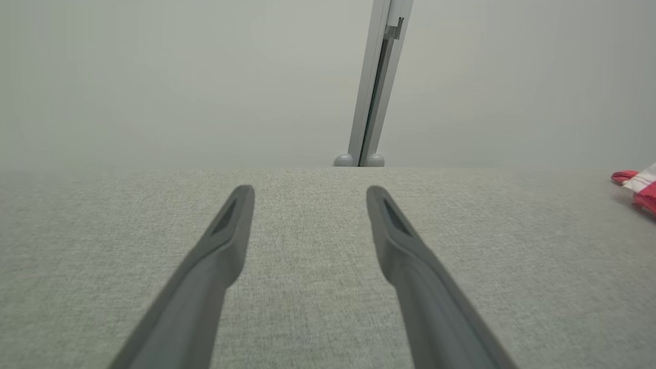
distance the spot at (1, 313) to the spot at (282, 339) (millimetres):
136
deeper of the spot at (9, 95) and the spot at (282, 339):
spot at (9, 95)
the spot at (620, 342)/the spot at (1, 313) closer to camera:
spot at (1, 313)
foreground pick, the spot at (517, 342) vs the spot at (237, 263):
spot at (237, 263)
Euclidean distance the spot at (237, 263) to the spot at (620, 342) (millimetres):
203
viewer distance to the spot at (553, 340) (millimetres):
151
